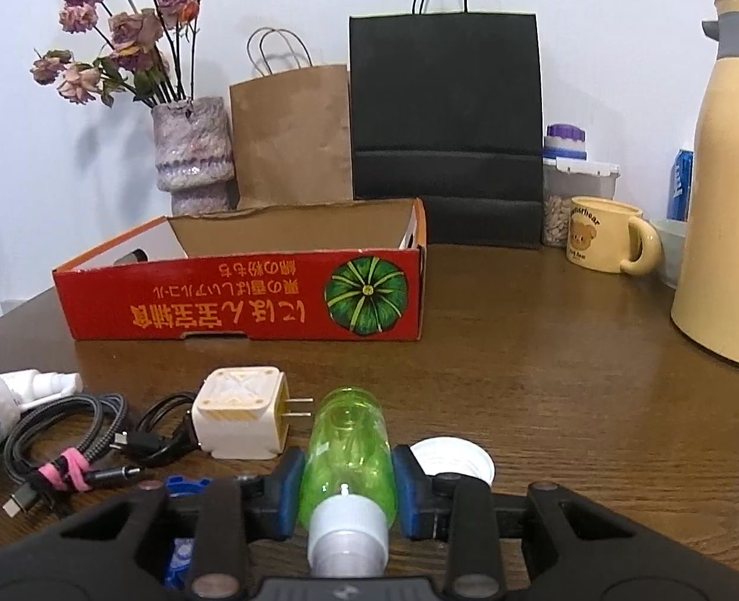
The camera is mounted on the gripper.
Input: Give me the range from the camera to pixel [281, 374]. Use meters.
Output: approx. 0.227 meters
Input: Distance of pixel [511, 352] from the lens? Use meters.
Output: approx. 0.307 meters
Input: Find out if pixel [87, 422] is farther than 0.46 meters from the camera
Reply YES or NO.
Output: NO
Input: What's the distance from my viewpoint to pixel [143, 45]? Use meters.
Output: approx. 0.504 meters
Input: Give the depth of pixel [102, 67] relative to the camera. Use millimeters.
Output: approx. 589 millimeters
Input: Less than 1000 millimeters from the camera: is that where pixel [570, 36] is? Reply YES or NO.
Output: YES
